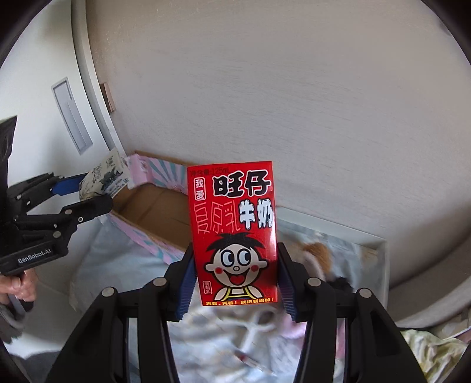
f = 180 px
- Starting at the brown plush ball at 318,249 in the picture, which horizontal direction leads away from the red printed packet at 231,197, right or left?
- Right
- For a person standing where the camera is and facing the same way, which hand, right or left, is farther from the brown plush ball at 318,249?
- Left
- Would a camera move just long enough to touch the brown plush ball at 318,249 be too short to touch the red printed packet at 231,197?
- No
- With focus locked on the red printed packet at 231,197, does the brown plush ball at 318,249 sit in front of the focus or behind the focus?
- Behind the focus
